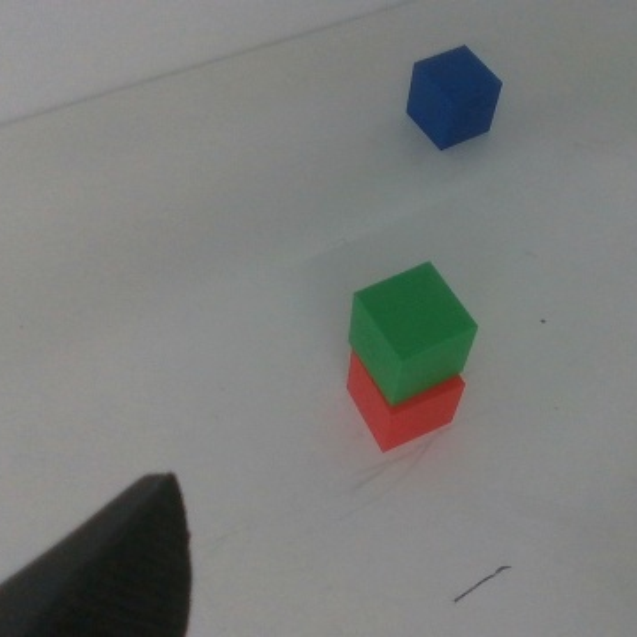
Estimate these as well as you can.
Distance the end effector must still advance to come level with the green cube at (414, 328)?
30.4 cm forward.
